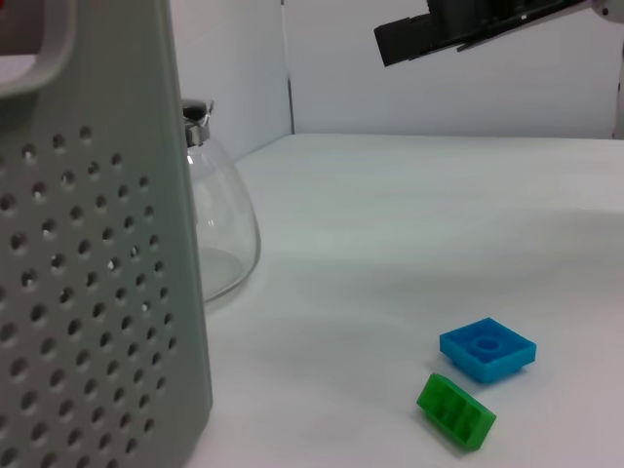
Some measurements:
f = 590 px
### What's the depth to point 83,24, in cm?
Maybe 15.6 cm.

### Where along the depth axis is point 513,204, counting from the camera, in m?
Approximately 0.492 m.

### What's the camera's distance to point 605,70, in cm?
Point 605,70 sits about 65.5 cm away.

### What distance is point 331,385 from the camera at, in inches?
It's roughly 11.2 in from the lens.

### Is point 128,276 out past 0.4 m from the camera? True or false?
false

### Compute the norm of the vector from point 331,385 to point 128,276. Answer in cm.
Roughly 13.2 cm.

